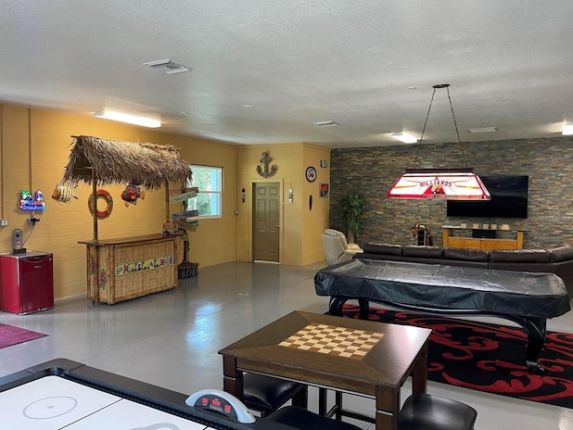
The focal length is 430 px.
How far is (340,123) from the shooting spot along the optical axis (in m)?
7.24

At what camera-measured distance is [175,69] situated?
4046 millimetres

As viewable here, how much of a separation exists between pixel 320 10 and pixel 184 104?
130 inches

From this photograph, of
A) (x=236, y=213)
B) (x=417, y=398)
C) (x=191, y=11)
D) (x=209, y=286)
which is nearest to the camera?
(x=417, y=398)

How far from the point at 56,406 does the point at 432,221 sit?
9.72 metres

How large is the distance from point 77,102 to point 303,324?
460cm

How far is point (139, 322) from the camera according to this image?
540 cm

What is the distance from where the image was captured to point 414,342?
243cm

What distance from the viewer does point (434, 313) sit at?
4.22 meters

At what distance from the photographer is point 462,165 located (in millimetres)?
9941

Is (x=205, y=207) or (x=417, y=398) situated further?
(x=205, y=207)

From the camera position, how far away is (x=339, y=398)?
281 centimetres

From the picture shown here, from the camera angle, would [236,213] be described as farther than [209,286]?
Yes

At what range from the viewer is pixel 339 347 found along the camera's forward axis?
2.37 m

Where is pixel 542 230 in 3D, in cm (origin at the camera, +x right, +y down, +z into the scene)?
(549, 33, 909)

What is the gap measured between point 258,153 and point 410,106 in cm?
513

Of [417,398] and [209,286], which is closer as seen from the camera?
[417,398]

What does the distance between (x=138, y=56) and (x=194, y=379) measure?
2.85 metres

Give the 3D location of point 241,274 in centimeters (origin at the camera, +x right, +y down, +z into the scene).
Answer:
(-92, 122, 874)

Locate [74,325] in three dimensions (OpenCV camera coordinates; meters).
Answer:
(-2.60, 1.36, 5.26)

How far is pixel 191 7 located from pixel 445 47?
2.03m

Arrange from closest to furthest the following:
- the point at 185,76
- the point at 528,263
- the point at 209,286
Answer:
the point at 185,76
the point at 528,263
the point at 209,286

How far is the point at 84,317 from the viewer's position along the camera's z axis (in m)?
5.63
